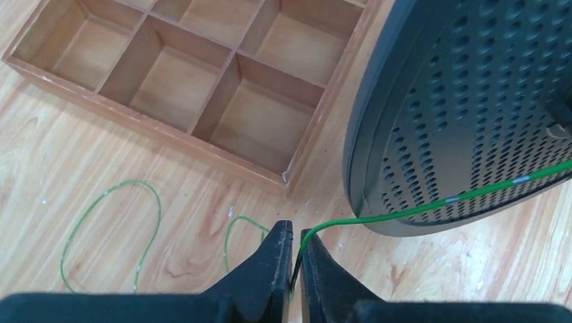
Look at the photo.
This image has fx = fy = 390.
Can you estimate how far pixel (505, 277) is from pixel (311, 95)? In centimeters, please.
Answer: 22.5 cm
Can you estimate how far pixel (359, 65) is from pixel (326, 242)? In centimeters, please.
Answer: 17.2 cm
Can you estimate how far pixel (12, 76) is from pixel (44, 282)? In centimeters, please.
Answer: 19.8 cm
How much distance separates the camera from pixel (44, 282)? In centimeters, please.
Answer: 32.5 cm
